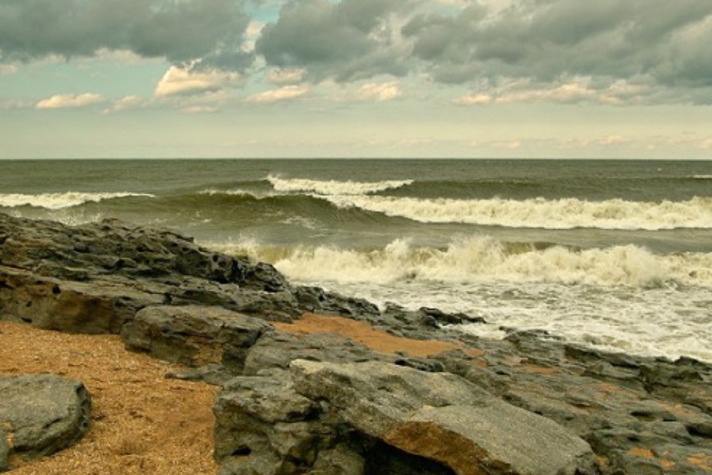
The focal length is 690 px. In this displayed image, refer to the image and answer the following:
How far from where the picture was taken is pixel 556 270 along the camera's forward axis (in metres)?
21.5

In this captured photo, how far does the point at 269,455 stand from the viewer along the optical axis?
6.29 m

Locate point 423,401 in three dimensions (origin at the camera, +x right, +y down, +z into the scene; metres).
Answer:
(0.58, 1.42, 6.03)

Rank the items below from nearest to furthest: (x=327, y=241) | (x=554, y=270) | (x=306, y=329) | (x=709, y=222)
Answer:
(x=306, y=329), (x=554, y=270), (x=327, y=241), (x=709, y=222)

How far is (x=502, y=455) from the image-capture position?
5.46 m

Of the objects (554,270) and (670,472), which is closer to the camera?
(670,472)

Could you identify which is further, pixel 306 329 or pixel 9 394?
pixel 306 329

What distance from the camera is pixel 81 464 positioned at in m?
6.35

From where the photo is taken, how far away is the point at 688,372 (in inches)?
404

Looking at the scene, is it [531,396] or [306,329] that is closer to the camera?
[531,396]

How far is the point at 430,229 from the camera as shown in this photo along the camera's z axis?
33.6 meters

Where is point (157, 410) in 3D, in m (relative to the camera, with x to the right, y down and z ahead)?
(-2.18, 1.89, 7.58)

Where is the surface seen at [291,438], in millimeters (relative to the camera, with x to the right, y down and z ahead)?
(-572, 1775, 6173)

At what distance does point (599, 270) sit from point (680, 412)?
13.4 m

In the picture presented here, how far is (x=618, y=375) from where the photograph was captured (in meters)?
10.2

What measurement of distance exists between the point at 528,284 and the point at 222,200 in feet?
83.0

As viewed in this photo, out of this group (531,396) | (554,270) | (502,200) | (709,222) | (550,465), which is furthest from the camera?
(502,200)

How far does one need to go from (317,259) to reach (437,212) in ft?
54.1

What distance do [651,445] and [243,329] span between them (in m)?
5.12

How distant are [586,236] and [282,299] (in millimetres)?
21059

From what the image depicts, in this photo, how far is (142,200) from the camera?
4143 centimetres

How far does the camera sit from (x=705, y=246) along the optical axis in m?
28.6

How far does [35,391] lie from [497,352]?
719cm
